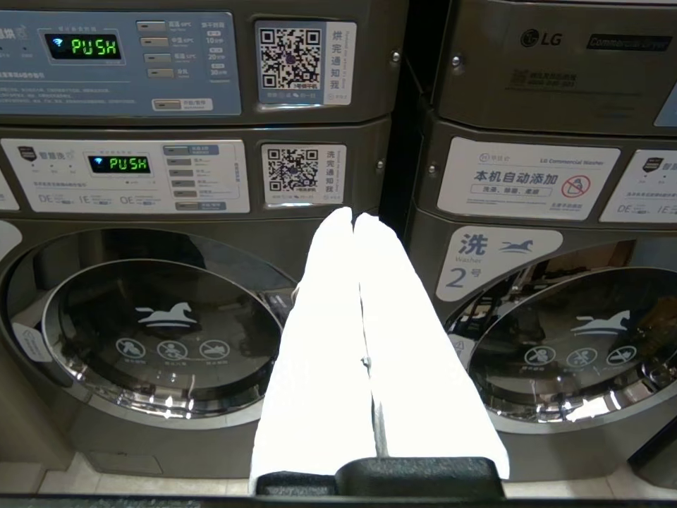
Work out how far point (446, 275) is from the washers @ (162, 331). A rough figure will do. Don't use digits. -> four hundred eighty-one millimetres
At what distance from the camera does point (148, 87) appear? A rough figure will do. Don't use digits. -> four hundred seventy-five millimetres
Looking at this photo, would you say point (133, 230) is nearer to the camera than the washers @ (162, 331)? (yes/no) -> yes
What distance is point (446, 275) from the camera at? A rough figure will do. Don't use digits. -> six hundred ninety-nine millimetres
